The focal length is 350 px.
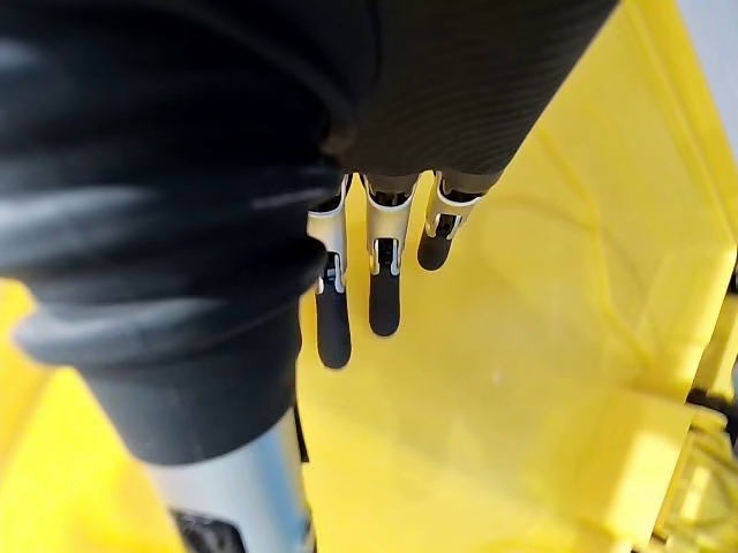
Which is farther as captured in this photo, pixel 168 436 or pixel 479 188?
pixel 479 188

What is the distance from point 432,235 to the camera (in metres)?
0.14

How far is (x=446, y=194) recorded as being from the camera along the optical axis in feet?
0.39

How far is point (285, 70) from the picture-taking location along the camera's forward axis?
0.139ft

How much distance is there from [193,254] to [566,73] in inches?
2.76

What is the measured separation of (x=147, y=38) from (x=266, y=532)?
0.277 feet

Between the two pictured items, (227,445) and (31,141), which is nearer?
(31,141)

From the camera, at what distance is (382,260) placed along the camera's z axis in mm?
140

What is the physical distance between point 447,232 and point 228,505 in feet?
0.37

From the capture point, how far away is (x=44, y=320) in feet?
0.16

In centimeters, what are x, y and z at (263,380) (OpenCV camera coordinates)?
(-1.7, 1.6, 6.2)

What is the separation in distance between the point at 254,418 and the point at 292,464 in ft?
0.06

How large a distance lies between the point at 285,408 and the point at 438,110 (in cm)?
6.2

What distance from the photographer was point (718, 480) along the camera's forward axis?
196mm

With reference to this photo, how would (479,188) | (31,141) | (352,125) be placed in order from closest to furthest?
(31,141), (352,125), (479,188)

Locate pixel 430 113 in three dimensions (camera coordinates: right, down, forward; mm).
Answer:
(13, -32, 62)

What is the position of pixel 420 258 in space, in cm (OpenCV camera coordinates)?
(2.6, -1.4, 14.9)

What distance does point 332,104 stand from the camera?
0.05m

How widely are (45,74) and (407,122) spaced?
51 millimetres

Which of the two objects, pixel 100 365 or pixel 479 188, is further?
pixel 479 188

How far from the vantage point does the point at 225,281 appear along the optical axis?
0.05 metres

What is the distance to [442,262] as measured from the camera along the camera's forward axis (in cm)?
14.9

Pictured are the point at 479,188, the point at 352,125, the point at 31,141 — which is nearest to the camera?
the point at 31,141
